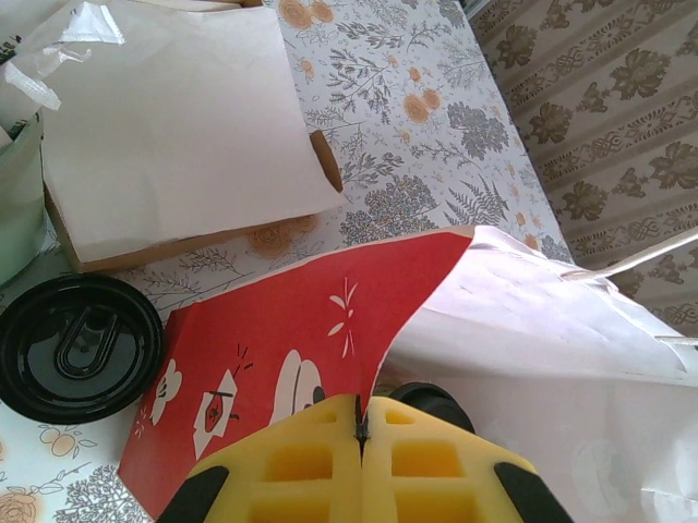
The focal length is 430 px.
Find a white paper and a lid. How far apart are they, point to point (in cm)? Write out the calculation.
White paper: at (176, 141), depth ~ 30.4 cm
Lid: at (81, 337), depth ~ 26.9 cm
Offset in the image plane ~ 14.3 cm
Depth offset = 30.4 - 26.9 = 3.5 cm
Total distance = sqrt(offset in the image plane**2 + depth offset**2) = sqrt(14.3**2 + 3.5**2) = 14.7 cm
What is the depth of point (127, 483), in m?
0.26
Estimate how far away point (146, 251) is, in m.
0.28
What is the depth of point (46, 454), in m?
0.26
